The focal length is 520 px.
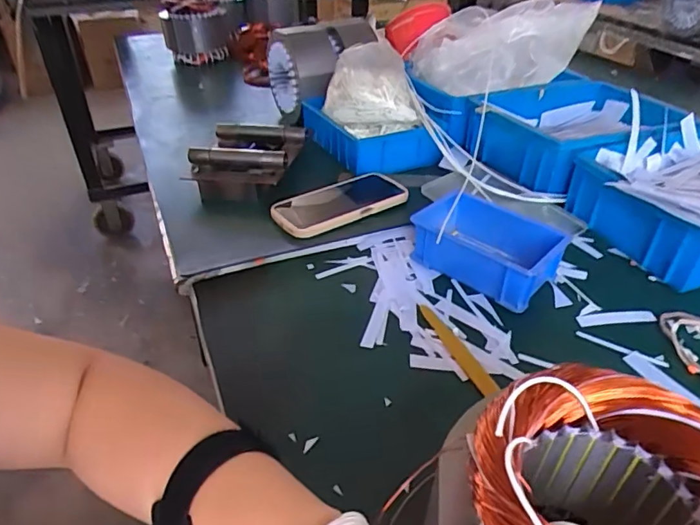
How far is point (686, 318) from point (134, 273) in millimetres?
1989

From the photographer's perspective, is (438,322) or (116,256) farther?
(116,256)

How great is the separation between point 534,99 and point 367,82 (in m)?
0.28

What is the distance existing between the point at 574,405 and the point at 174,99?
1.07m

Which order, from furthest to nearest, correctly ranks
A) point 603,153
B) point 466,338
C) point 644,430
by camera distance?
point 603,153
point 466,338
point 644,430

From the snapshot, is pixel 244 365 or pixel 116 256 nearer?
pixel 244 365

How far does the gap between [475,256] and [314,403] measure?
21.6 cm

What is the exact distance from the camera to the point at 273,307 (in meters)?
0.54

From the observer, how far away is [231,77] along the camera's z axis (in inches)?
47.00

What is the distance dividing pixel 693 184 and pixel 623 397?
1.506ft

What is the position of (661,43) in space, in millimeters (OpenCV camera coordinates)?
(759, -533, 1243)

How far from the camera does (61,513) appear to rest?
3.745 feet

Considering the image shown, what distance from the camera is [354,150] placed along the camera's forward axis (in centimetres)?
72.6

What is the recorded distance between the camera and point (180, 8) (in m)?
1.19

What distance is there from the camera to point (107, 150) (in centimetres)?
240.9

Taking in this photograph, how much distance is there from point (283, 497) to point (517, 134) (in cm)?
58.3

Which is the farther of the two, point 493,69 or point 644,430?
point 493,69

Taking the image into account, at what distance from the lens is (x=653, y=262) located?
1.845 ft

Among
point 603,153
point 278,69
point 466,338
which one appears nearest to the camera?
point 466,338

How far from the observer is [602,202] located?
0.61 meters

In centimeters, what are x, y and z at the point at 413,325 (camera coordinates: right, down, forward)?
(6.1, 6.1, 49.5)

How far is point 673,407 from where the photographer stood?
0.783 ft

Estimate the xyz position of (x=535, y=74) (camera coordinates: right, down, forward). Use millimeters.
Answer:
(302, -305, 834)
